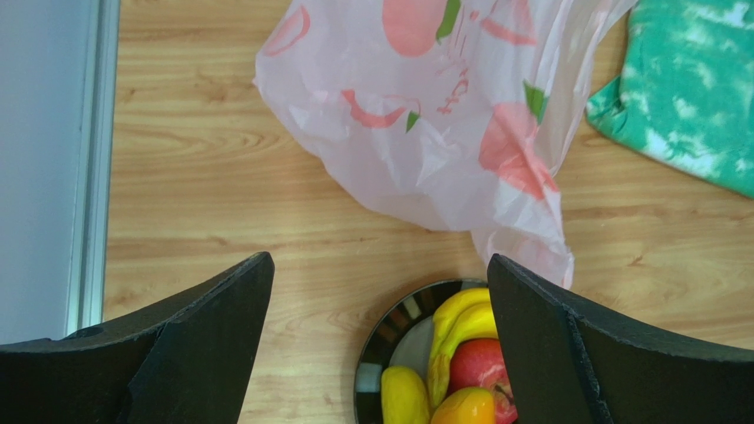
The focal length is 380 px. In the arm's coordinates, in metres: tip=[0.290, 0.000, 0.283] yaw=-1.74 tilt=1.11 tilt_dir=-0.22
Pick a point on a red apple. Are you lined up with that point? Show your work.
Red apple: at (478, 365)
Where the gripper would land if lowered vertically: (354, 292)
Gap right in the image: about 0.111 m
Gap up in the image: about -0.067 m
Image right, in the arm's axes = (cos(yaw), sin(yaw)) = (cos(-1.74), sin(-1.74)) = (-0.168, -0.986)
Image up, in the arm's axes = (-sin(yaw), cos(yaw)) = (0.986, -0.168)
Move = gap right * image right + gap up * image up = 0.111 * (-0.168, -0.986) + (-0.067) * (0.986, -0.168) = (-0.085, -0.098) m
New position = tip + move = (0.290, 0.000) + (-0.085, -0.098) = (0.205, -0.098) m
Distance to move = sqrt((-0.085)^2 + (-0.098)^2) = 0.130 m
Lined up (within 0.02 m)? 0.130 >= 0.02, so no
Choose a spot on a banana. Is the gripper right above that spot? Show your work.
Banana: at (475, 323)
Where the gripper would land if lowered vertically: (354, 292)
Gap right in the image: about 0.111 m
Gap up in the image: about -0.030 m
Image right, in the arm's axes = (cos(yaw), sin(yaw)) = (cos(-1.74), sin(-1.74)) = (-0.168, -0.986)
Image up, in the arm's axes = (-sin(yaw), cos(yaw)) = (0.986, -0.168)
Move = gap right * image right + gap up * image up = 0.111 * (-0.168, -0.986) + (-0.030) * (0.986, -0.168) = (-0.048, -0.104) m
New position = tip + move = (0.290, 0.000) + (-0.048, -0.104) = (0.242, -0.104) m
Distance to move = sqrt((-0.048)^2 + (-0.104)^2) = 0.115 m
Lined up (within 0.02 m)? 0.115 >= 0.02, so no
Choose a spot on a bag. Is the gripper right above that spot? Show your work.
Bag: at (409, 86)
Where the gripper would land if lowered vertically: (354, 292)
Gap right in the image: about 0.037 m
Gap up in the image: about 0.166 m
Image right, in the arm's axes = (cos(yaw), sin(yaw)) = (cos(-1.74), sin(-1.74)) = (-0.168, -0.986)
Image up, in the arm's axes = (-sin(yaw), cos(yaw)) = (0.986, -0.168)
Move = gap right * image right + gap up * image up = 0.037 * (-0.168, -0.986) + 0.166 * (0.986, -0.168) = (0.157, -0.064) m
New position = tip + move = (0.290, 0.000) + (0.157, -0.064) = (0.447, -0.064) m
Distance to move = sqrt(0.157^2 + (-0.064)^2) = 0.170 m
Lined up (within 0.02 m)? 0.170 >= 0.02, so no
